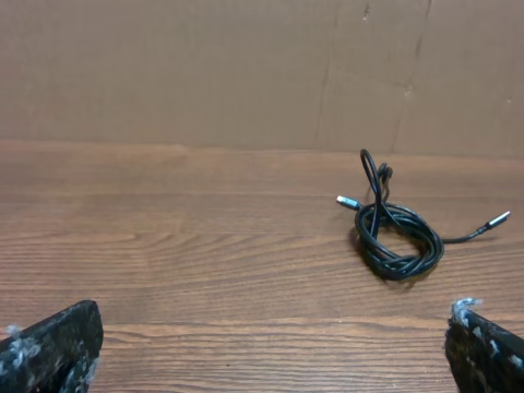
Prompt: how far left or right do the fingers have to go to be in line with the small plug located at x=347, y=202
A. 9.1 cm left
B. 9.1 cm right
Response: B.

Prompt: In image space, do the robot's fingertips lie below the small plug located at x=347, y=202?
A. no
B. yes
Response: B.

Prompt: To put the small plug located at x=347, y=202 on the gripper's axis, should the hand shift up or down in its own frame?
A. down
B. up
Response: A.

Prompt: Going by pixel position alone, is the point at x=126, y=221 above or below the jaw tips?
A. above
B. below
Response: A.

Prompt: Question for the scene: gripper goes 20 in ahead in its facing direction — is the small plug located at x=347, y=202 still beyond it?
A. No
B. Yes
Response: A.

